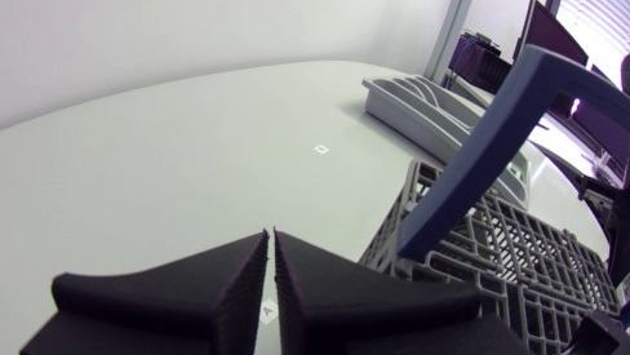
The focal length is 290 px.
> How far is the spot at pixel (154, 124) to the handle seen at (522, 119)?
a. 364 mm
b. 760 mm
a
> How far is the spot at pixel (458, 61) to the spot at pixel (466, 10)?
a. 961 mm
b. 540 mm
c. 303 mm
b
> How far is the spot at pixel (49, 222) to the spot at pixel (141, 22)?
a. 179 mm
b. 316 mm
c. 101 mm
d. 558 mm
b
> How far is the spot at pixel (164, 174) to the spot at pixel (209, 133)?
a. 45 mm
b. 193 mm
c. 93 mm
c
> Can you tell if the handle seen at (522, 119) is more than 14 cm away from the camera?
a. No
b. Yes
a
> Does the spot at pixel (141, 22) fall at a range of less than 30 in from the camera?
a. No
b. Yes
b
